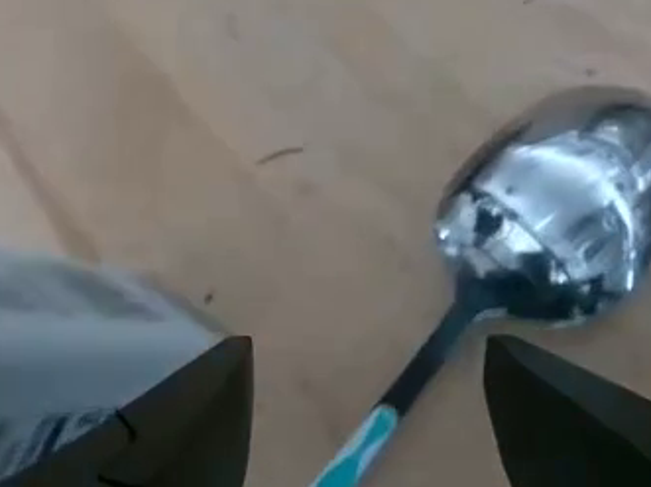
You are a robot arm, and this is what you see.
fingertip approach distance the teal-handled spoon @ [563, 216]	0.01 metres
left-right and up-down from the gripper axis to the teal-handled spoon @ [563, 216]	0.03 metres right and 0.02 metres up
